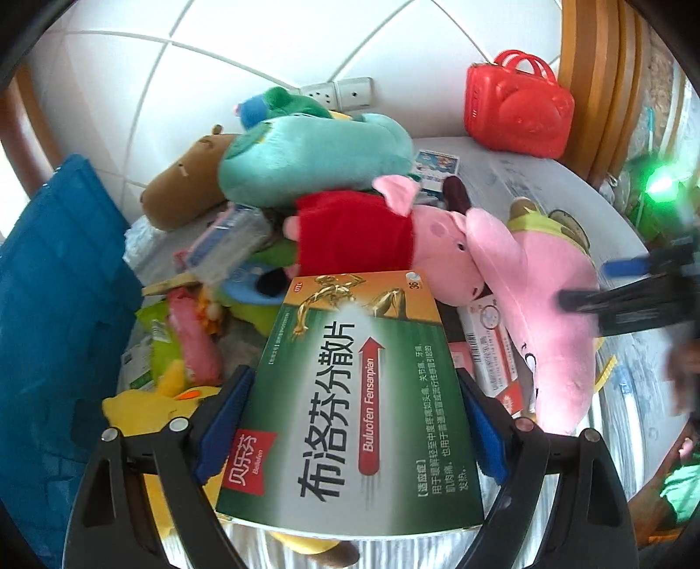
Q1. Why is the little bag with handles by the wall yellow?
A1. It isn't yellow; the bag by the wall is red.

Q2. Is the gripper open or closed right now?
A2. Open around a box it's gripping

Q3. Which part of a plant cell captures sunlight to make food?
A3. The chloroplast

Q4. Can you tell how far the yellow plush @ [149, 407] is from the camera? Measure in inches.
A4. 7.5 inches

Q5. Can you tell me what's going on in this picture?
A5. A gripper is holding a green and white medicine box with Chinese writing above a table cluttered with plush toys, small packages and a red toy bag.

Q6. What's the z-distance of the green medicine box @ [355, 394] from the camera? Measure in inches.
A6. 3.7 inches

